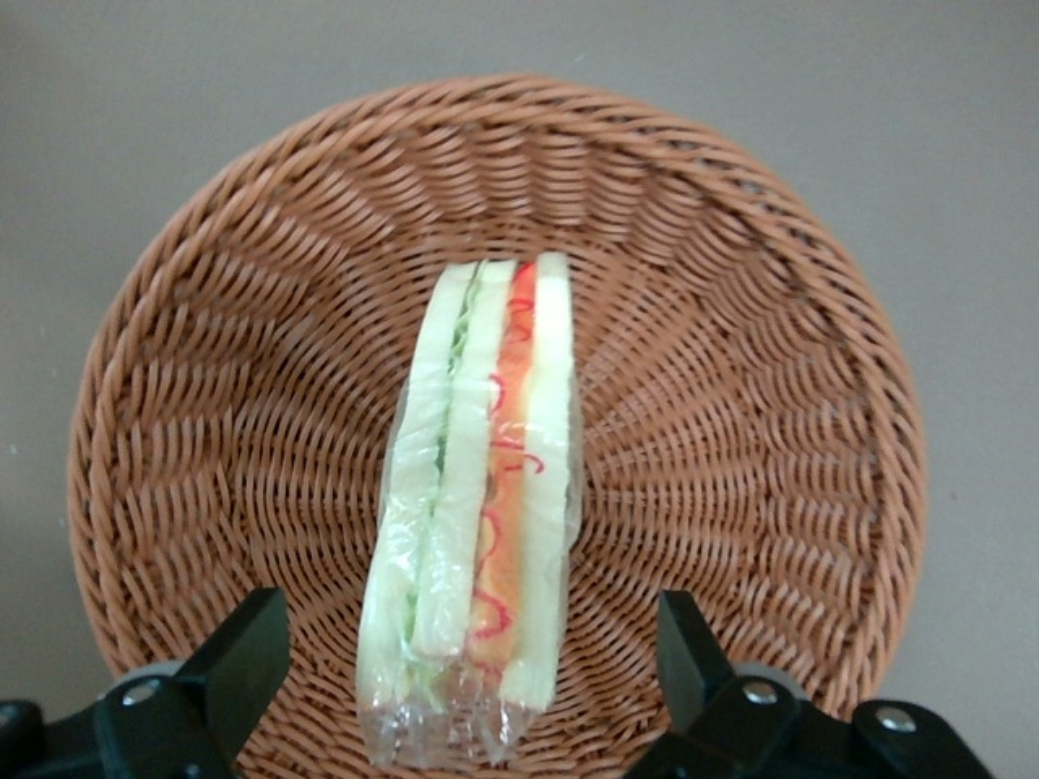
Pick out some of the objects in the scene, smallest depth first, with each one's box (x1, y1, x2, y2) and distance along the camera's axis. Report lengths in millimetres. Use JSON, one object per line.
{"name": "wrapped sandwich", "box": [357, 253, 581, 768], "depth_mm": 145}
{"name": "brown wicker basket", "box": [70, 76, 924, 777], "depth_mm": 254}

